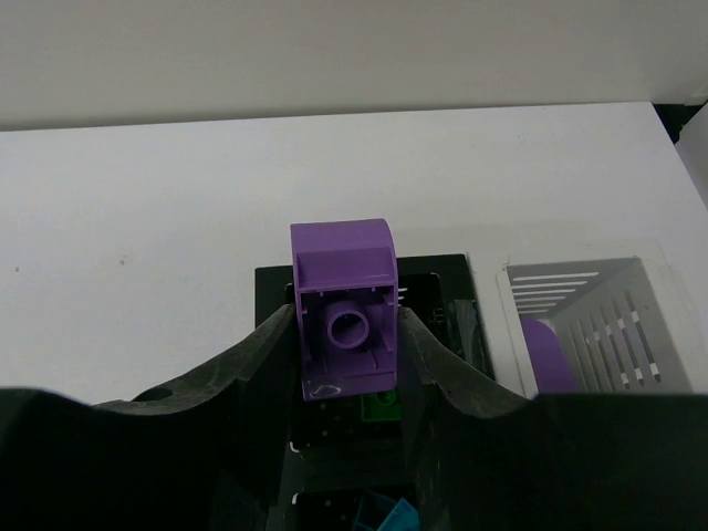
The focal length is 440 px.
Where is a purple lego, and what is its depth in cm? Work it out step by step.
Position in the image: (345, 271)
Edge pixels: (341, 222), (354, 394)
Size in pixels = sqrt((354 - 341)^2 + (394 - 222)^2) = 172 px
True size: about 5.7 cm
Distance from the camera = focal length * true size / size in pixels = 440 * 5.7 / 172 = 14.6 cm
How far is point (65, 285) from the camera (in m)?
0.339
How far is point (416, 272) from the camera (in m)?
0.218
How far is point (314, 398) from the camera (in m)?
0.142
